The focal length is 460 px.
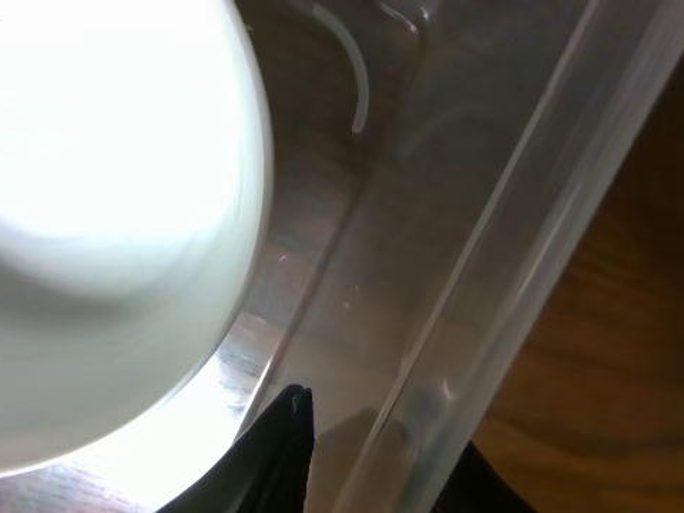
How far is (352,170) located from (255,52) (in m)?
0.045

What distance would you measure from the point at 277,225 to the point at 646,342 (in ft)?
0.479

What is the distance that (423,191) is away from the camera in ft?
0.498

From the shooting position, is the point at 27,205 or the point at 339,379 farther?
the point at 339,379

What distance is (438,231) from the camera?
15.5 cm

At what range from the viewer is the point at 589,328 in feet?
0.556

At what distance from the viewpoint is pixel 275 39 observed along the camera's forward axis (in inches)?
5.39

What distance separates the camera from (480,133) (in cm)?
14.9

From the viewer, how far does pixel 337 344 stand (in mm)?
160

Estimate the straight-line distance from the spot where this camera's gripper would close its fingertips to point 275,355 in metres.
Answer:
0.069

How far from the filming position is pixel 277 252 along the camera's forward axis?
5.95 inches

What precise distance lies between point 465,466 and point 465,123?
0.113m

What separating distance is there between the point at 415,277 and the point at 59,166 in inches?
4.51

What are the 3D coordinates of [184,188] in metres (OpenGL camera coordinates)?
(-0.046, 0.020, -0.136)

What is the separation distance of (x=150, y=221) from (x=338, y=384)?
0.083m

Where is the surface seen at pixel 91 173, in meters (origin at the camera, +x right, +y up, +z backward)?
(-0.073, 0.024, -0.136)

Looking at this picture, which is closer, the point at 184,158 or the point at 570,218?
the point at 184,158

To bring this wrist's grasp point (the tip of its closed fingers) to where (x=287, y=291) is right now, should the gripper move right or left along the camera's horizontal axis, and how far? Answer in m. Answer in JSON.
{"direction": "left", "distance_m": 0.020}

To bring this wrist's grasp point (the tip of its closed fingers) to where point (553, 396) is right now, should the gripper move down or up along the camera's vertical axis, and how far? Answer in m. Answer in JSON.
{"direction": "down", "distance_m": 0.019}

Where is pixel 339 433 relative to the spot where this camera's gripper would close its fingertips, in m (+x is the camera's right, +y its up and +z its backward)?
(-0.003, -0.030, -0.073)

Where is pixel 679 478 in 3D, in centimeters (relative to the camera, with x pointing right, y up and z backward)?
(14.2, -9.3, -18.9)

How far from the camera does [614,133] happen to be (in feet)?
0.507

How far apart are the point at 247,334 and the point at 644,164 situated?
15.0 cm

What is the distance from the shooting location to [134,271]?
13.7cm
